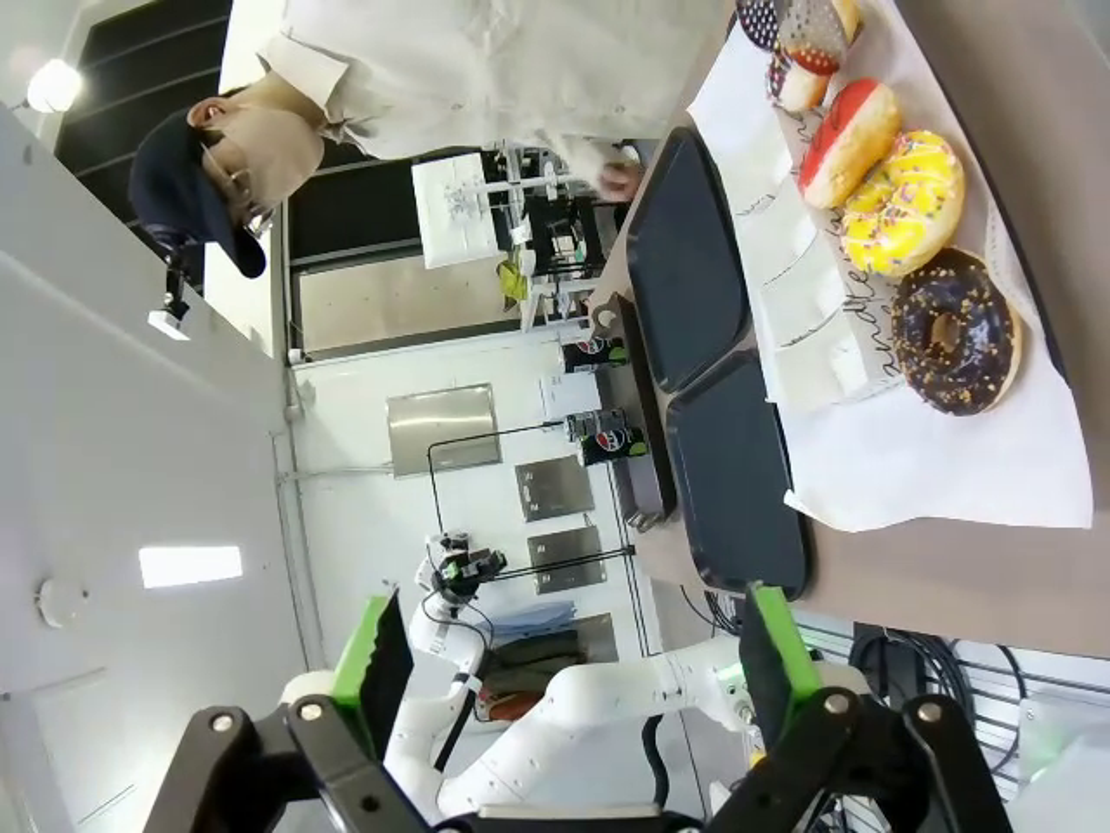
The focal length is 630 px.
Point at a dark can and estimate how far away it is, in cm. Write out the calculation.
Location: (583, 356)
Opposite edges: (562, 360), (625, 348)
Size in pixels = sqrt((625 - 562)^2 + (360 - 348)^2) = 64 px
True size: about 11.1 cm
Depth = focal length * true size / size in pixels = 630 * 11.1 / 64 = 109.3 cm
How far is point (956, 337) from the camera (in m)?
0.29
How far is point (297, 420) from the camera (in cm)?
356.4
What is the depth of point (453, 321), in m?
3.83
